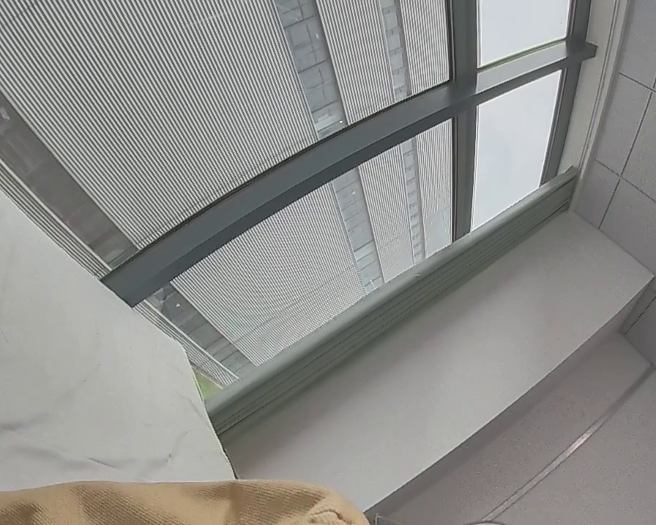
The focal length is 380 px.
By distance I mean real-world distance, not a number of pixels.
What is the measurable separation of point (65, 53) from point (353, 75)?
0.971m

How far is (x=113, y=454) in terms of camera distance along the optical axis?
655 millimetres

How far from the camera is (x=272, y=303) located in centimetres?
178.5

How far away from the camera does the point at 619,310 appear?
199.0 centimetres

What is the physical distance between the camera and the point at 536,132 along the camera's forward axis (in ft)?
6.837

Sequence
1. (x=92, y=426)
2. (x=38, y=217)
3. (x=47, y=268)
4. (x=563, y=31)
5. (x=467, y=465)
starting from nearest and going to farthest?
(x=92, y=426) → (x=47, y=268) → (x=38, y=217) → (x=563, y=31) → (x=467, y=465)

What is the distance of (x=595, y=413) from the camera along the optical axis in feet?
7.365

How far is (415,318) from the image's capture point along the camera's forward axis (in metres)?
2.266

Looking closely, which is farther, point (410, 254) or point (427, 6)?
point (410, 254)

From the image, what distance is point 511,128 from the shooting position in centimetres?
196.7

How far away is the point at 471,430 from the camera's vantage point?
1.803 metres

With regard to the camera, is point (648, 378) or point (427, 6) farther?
point (648, 378)

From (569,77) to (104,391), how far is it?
2608 millimetres

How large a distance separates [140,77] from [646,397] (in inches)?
140.96

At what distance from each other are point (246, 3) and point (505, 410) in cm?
218.4

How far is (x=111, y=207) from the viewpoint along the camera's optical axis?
4.026 ft

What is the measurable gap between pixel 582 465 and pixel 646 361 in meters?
1.065

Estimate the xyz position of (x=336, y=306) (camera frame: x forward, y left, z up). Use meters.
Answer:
(2.047, -0.046, -0.236)

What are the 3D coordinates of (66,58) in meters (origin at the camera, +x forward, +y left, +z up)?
(0.888, 0.719, 0.587)

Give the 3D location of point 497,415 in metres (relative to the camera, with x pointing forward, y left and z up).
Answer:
(1.825, -0.927, -0.816)

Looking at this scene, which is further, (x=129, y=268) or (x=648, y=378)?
(x=648, y=378)

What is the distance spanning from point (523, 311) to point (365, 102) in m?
1.541

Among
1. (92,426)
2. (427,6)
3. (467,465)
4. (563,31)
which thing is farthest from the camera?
(467,465)
